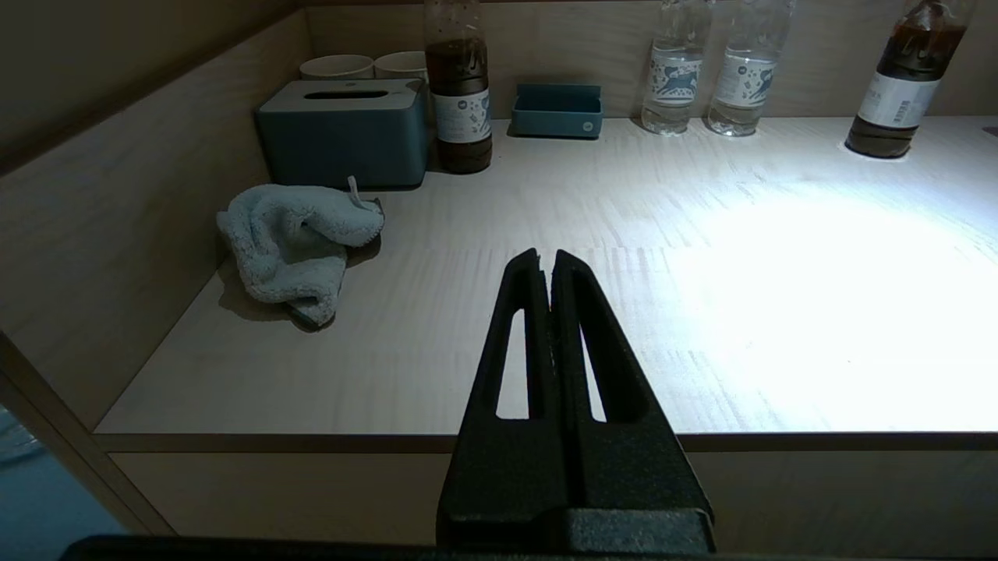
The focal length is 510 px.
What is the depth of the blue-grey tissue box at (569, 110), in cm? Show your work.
Physical size ≈ 11.7 cm
Opposite edges: (513, 108), (602, 112)
Size in the image = √((602 − 513)² + (112 − 108)²) = 89 px
Depth = focal length × physical size / size in the image = 510 × 11.7 / 89 = 67.0 cm
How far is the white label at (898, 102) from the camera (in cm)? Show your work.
Physical size ≈ 5.0 cm
Opposite edges: (895, 127), (901, 80)
Size in the image = √((901 − 895)² + (127 − 80)²) = 47 px
Depth = focal length × physical size / size in the image = 510 × 5.0 / 47 = 54.3 cm
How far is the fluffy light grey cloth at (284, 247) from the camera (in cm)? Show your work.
Physical size ≈ 10.6 cm
Opposite edges: (256, 299), (319, 186)
Size in the image = √((319 − 256)² + (299 − 186)²) = 129 px
Depth = focal length × physical size / size in the image = 510 × 10.6 / 129 = 41.9 cm
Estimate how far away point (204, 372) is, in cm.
34.9
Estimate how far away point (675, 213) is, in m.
0.51
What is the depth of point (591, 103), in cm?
65.9
